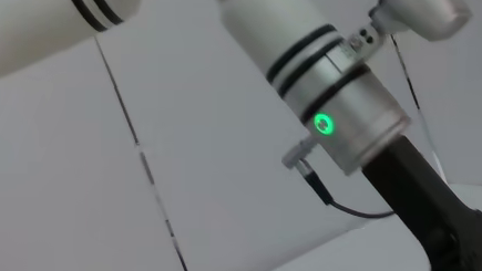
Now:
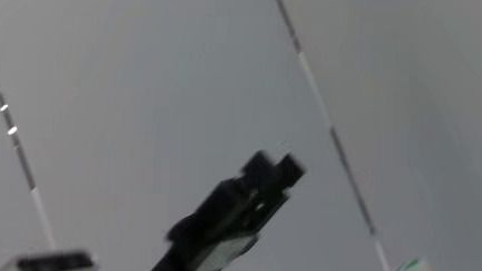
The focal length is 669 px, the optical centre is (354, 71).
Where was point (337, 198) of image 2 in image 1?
[385, 71]
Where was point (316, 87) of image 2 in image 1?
out of view
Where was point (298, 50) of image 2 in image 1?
out of view
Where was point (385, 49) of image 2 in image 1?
out of view
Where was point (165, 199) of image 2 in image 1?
[221, 60]
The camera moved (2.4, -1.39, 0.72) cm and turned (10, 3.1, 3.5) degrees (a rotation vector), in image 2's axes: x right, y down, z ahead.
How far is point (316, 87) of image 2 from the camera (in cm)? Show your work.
Match in image 1: out of view, so can't triangulate
Depth: about 106.1 cm
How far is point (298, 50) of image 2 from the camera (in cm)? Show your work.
Match in image 1: out of view, so can't triangulate
Depth: about 107.2 cm
